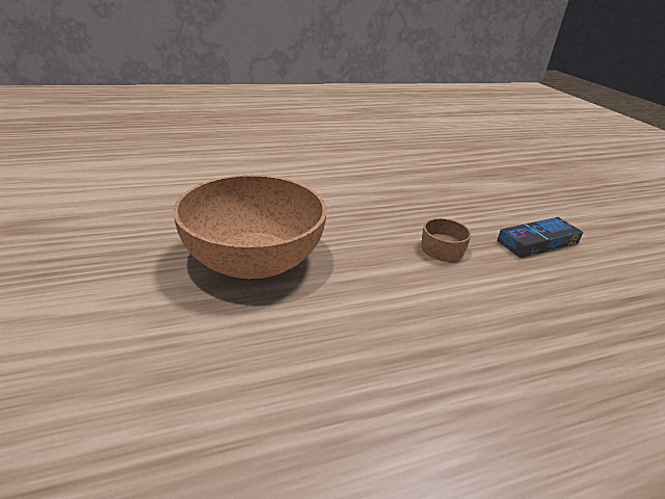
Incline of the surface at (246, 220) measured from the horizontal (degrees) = 45
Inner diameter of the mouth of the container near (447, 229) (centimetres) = 3.5
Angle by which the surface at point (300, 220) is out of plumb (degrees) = 33
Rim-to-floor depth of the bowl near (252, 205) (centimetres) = 4.1
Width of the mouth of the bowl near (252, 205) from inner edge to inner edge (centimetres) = 10.2
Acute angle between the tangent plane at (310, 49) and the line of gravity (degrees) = 0
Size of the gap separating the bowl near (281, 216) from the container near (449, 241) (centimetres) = 8.5
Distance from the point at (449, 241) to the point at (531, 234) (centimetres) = 8.4
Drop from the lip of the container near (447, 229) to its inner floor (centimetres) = 1.4
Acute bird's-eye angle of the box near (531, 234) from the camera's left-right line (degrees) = 25
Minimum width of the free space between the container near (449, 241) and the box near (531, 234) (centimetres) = 3.6
